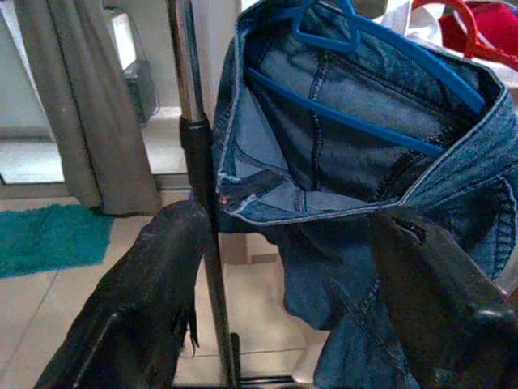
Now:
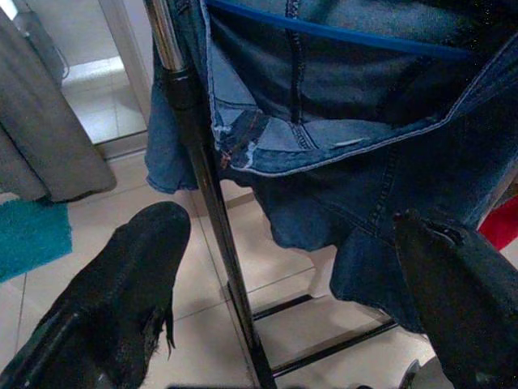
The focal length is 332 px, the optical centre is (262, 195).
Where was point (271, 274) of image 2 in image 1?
[275, 341]
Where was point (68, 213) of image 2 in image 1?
[112, 227]
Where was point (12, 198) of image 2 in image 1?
[74, 202]
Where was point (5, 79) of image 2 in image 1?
[100, 106]
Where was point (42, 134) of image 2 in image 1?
[113, 154]
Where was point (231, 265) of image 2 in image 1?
[219, 312]
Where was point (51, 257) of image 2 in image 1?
[84, 262]
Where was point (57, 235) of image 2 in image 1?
[96, 245]
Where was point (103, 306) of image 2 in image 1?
on the gripper
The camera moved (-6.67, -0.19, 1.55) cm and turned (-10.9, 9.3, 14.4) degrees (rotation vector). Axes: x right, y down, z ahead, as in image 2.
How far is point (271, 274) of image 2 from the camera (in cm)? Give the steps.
Match in image 1: (275, 341)
Lens distortion: small
Corrected for the turn = (275, 341) rotated by (10.9, -9.3, -14.4) degrees = (248, 270)
Shift in x = 248 − 271 = -23 px
Pixels from centre = 248 − 262 = -14 px
Depth = (focal length × move right − pixels from centre × move ahead) / shift = (332 × (-6.67) − (-14) × 1.55) / (-23) = (-2214.44 − (-21.7)) / (-23) = -2192.74 / (-23) = 95.3 cm
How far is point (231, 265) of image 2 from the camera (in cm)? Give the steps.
Match in image 1: (219, 312)
Lens distortion: small
Corrected for the turn = (219, 312) rotated by (10.9, -9.3, -14.4) degrees = (189, 261)
Shift in x = 189 − 231 = -42 px
Pixels from centre = 189 − 262 = -73 px
Depth = (focal length × move right − pixels from centre × move ahead) / shift = (332 × (-6.67) − (-73) × 1.55) / (-42) = (-2214.44 − (-113.15)) / (-42) = -2101.29 / (-42) = 50.0 cm
